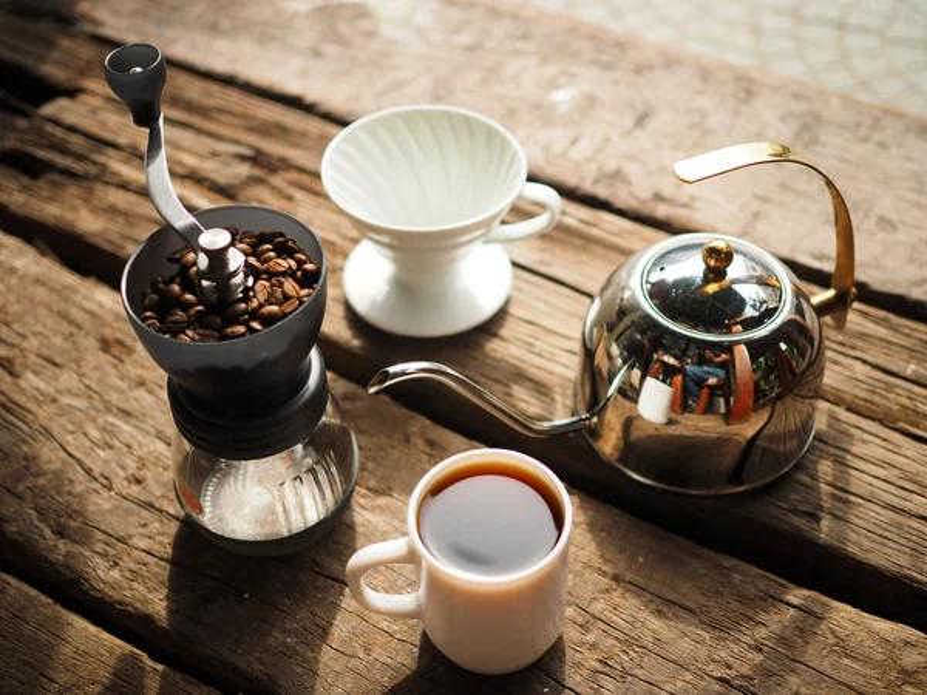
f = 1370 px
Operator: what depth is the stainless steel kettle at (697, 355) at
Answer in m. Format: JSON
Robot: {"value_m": 0.655}
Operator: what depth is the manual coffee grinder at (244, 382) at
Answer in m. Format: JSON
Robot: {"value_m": 0.596}
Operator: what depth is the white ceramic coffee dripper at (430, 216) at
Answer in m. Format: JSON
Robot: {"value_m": 0.811}
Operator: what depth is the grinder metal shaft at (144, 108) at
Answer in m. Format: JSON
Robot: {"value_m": 0.600}
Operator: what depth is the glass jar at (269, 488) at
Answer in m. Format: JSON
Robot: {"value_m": 0.686}
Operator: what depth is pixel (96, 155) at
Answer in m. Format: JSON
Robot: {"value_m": 0.904}
